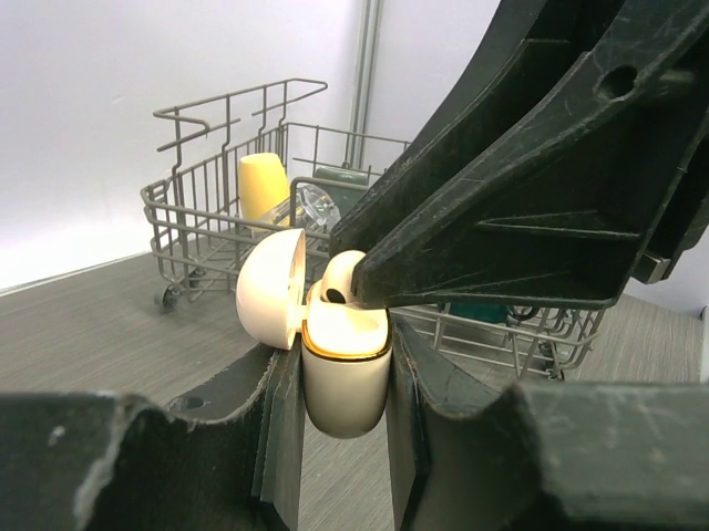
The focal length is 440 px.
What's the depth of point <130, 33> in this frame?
Roughly 57 centimeters
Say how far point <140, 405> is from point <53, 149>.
Roughly 66 centimeters
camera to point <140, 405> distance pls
Roughly 3 centimeters
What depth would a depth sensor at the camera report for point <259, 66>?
Roughly 74 centimeters
